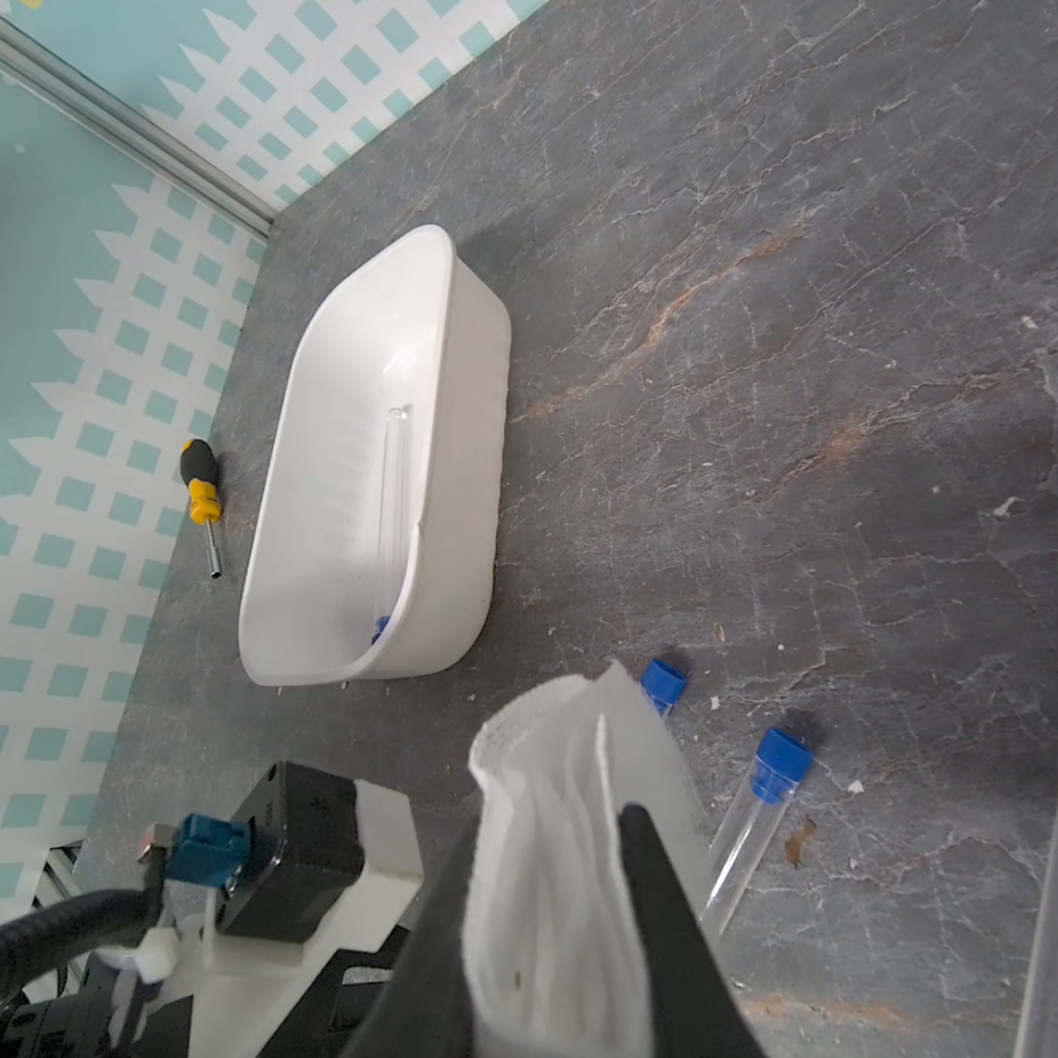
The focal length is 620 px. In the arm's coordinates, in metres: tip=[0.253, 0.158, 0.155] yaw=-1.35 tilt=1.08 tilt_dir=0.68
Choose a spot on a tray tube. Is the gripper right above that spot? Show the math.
Tray tube: at (392, 491)
Going straight down, the gripper lands at: (846, 852)
Error right in the picture ≈ -0.252 m
Error up in the picture ≈ 0.197 m
Picture right, in the arm's axes = (cos(yaw), sin(yaw)) = (cos(-1.35), sin(-1.35)) = (0.219, -0.976)
Picture up, in the arm's axes = (-sin(yaw), cos(yaw)) = (0.976, 0.219)
Move = error right · picture right + error up · picture up = -0.252 · (0.219, -0.976) + 0.197 · (0.976, 0.219) = (0.137, 0.289) m
Target = tip + move = (0.253, 0.158) + (0.137, 0.289) = (0.390, 0.447) m
Length of the move = √(0.137² + 0.289²) = 0.320 m
Lined up (within 0.02 m)? 0.320 ≥ 0.02, so no
